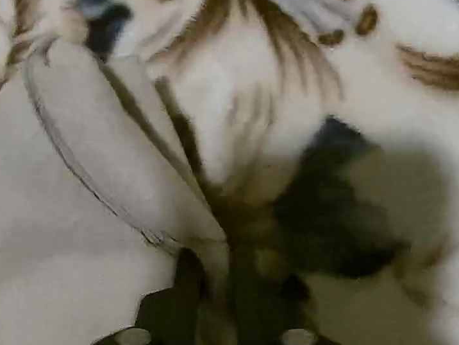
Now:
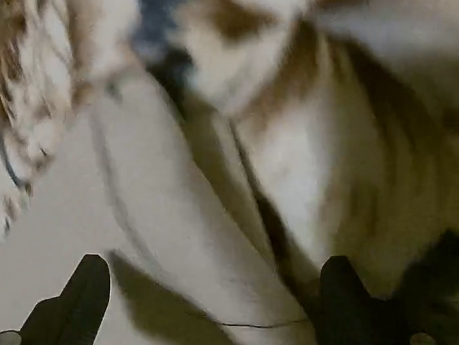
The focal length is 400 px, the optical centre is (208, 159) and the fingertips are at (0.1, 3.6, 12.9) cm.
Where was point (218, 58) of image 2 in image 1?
[153, 9]
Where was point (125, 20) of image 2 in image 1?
out of view
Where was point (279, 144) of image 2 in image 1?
[197, 69]
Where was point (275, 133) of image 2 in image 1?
[194, 61]
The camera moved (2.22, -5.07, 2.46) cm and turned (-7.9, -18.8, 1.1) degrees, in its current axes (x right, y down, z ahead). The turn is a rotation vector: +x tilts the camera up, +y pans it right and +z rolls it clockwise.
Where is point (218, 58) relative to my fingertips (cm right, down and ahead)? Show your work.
In image 1: (153, 9)
Lens distortion: too large to triangulate
Depth by eye ≈ 12.2 cm
Right of the camera = (x − centre x) × depth ÷ focal length = (218 − 208) × 12.2 ÷ 400 = 0.3 cm
Down from the camera = (y − centre y) × depth ÷ focal length = (58 − 159) × 12.2 ÷ 400 = -3.1 cm
From the fingertips = (right, down, depth) − fingertips = (0.3, -3.1, 12.2) − (0.1, 3.6, 12.9) = (0.2, -6.7, -0.7) cm
If I closed now, would that point be between the fingertips? no
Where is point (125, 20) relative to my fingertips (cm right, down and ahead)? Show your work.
In image 1: out of view, so can't triangulate
Depth by eye ≈ 14.6 cm
Right of the camera ≈ -3.2 cm
Down from the camera ≈ -5.4 cm
From the fingertips = (right, down, depth) − fingertips = (-3.2, -5.4, 14.6) − (0.1, 3.6, 12.9) = (-3.3, -9.0, 1.7) cm
If I closed now, would that point be between the fingertips? no
